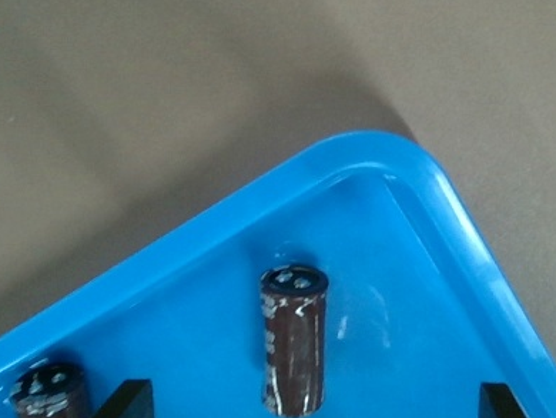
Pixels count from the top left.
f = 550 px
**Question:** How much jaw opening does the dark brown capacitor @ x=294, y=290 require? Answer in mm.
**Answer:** about 24mm

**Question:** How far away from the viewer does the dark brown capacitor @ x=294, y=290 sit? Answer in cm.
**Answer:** about 22.4cm

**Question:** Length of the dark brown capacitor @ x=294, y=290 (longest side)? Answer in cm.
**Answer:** about 6.5cm

